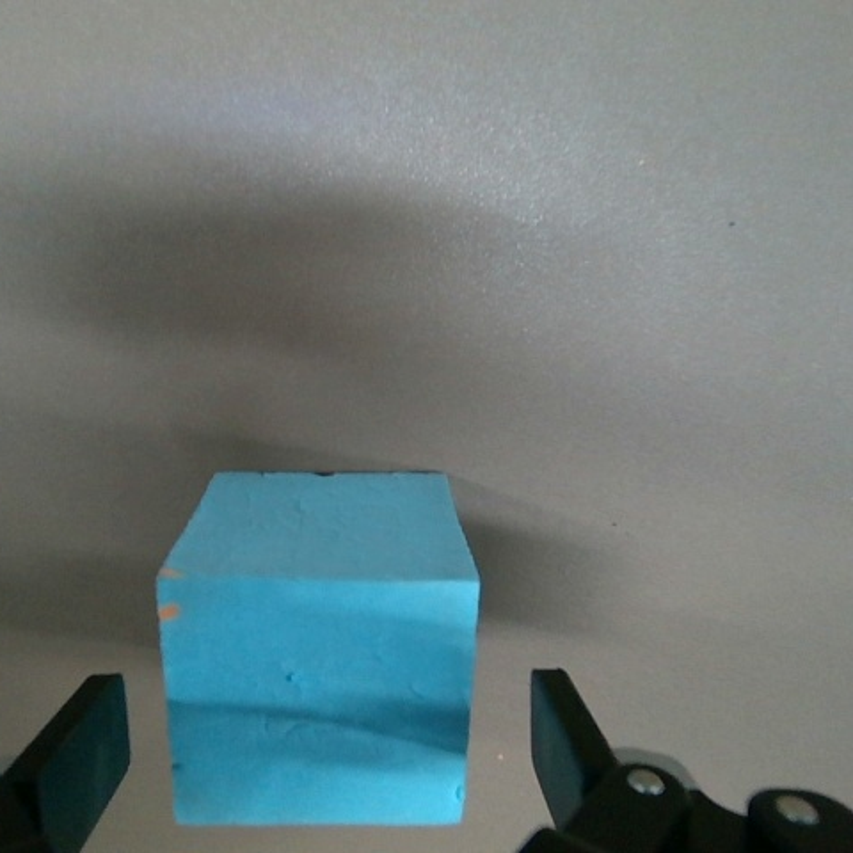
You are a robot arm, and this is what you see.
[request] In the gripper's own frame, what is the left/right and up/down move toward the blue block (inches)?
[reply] Aligning the claw with the blue block in the end effector's frame takes 0.0in to the left and 1.3in up.
